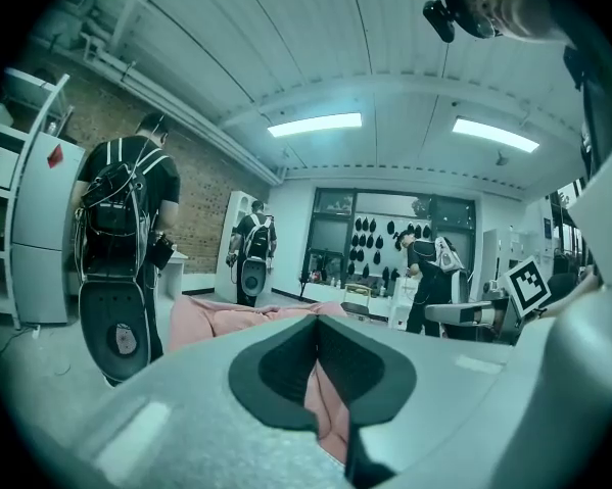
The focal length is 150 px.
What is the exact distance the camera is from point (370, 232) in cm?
294.5

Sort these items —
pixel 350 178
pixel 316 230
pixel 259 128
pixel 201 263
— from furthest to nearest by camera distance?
pixel 316 230 → pixel 350 178 → pixel 201 263 → pixel 259 128

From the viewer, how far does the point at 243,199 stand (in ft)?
8.453

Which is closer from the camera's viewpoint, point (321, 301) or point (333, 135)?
point (333, 135)

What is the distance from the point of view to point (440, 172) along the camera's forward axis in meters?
2.086

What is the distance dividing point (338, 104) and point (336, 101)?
0.162ft

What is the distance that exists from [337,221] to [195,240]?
104.35 inches

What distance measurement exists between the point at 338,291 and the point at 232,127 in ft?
11.095

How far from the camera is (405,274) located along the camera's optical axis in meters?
2.288

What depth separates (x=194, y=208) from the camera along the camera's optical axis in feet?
6.713

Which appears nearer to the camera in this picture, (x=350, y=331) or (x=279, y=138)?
(x=350, y=331)

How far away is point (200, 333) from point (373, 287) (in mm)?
2953

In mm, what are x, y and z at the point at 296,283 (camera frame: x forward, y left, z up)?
(3134, 192, -802)

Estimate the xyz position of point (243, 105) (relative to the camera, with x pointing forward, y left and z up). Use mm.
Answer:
(1498, 830, 1784)

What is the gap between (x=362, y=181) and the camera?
278.9 centimetres

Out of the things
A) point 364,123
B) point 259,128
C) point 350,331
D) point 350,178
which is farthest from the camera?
point 350,178

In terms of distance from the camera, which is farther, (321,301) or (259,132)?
(321,301)

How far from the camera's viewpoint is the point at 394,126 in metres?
1.474

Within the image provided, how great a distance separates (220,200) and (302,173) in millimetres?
1749

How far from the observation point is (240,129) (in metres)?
1.937

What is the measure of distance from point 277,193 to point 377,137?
2.384 metres

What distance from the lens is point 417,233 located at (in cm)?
258.8

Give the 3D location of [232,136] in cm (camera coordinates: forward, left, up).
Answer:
(210.8, 124.4, 178.6)
